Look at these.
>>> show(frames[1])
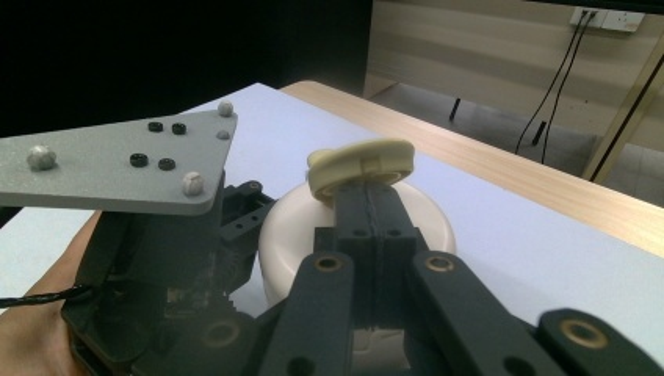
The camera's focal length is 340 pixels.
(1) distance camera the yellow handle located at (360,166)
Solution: approximately 10.4 cm
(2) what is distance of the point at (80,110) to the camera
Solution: approximately 61.3 cm
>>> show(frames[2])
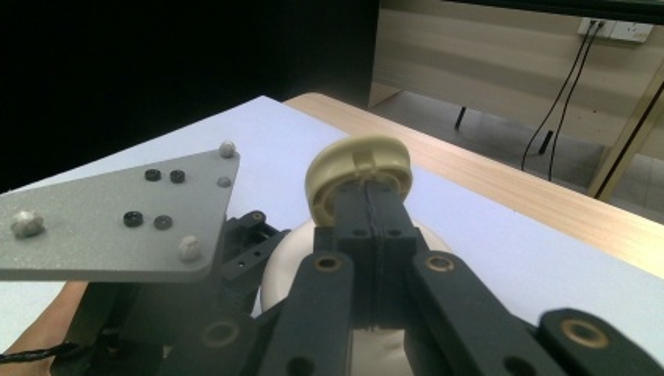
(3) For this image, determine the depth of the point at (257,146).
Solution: approximately 42.1 cm
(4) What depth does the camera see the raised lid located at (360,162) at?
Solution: approximately 10.6 cm
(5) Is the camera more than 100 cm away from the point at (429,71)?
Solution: yes
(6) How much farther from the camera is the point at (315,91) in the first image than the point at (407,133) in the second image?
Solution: 9.3 cm
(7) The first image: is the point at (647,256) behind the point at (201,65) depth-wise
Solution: no
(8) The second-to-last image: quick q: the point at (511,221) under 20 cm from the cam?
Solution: no
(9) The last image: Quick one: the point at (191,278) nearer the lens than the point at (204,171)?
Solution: yes
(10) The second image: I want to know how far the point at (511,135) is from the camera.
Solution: approximately 167.4 cm
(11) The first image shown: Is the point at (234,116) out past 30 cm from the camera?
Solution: no
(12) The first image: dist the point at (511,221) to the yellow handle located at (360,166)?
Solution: approximately 23.9 cm
